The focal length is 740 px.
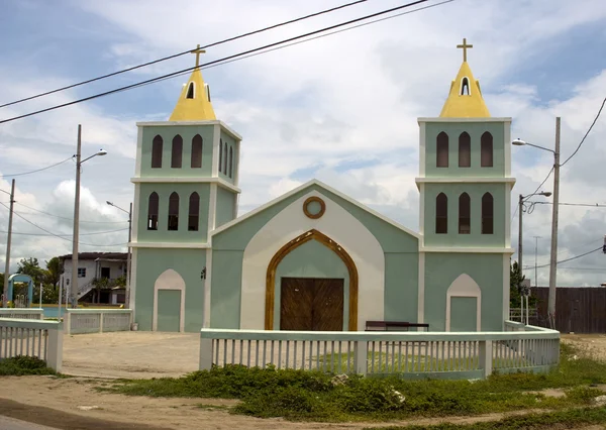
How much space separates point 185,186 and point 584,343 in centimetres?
1594

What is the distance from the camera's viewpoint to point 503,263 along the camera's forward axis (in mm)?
26453

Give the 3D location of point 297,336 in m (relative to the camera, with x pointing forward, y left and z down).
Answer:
(12.57, 0.09, 2.07)

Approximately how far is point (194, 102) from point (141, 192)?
168 inches

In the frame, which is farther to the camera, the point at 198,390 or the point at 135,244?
the point at 135,244

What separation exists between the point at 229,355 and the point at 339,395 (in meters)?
5.61

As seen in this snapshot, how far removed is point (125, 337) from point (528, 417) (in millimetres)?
17121

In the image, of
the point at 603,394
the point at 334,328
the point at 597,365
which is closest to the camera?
the point at 603,394

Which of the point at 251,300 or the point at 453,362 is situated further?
the point at 251,300

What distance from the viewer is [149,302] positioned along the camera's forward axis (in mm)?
28188

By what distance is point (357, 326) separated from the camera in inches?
1032

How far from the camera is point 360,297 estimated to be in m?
26.5

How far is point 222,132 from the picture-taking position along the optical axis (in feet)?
97.2

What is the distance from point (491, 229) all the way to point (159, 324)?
1286 cm

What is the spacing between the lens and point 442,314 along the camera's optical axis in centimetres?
2634

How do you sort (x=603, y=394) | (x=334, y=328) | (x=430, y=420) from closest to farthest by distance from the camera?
(x=430, y=420) → (x=603, y=394) → (x=334, y=328)

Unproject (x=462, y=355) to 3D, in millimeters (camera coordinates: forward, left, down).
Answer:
(13516, -2907, 2575)

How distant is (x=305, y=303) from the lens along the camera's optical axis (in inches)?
1059

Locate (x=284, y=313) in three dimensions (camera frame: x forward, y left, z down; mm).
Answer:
(26938, 680, 3586)

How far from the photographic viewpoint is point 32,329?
14148 mm

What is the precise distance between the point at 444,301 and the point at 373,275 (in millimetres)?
2708

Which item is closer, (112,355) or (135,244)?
(112,355)

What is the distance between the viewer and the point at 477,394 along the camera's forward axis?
11.6 m
